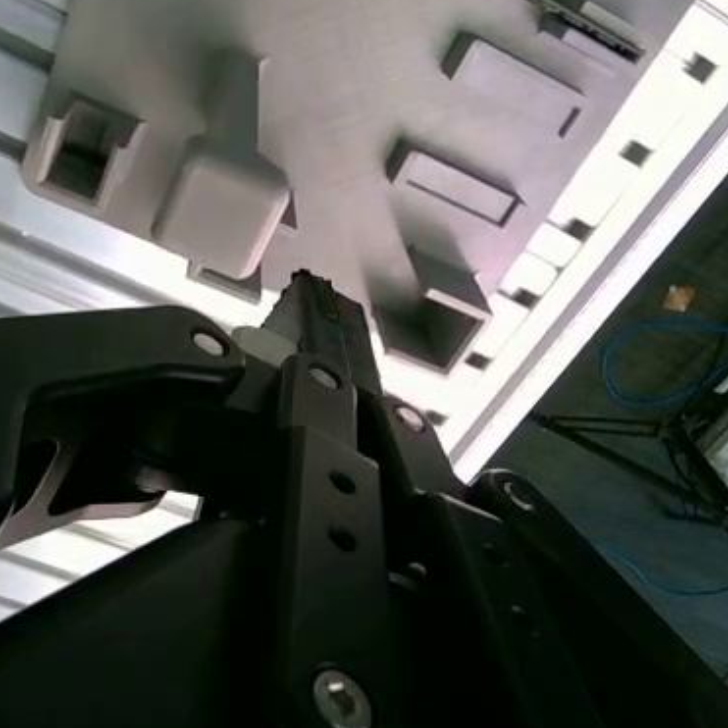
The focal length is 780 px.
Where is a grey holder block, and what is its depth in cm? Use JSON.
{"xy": [79, 157], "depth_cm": 31.5}
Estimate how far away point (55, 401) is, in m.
0.095
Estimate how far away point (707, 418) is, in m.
1.326
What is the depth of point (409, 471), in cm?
11.4
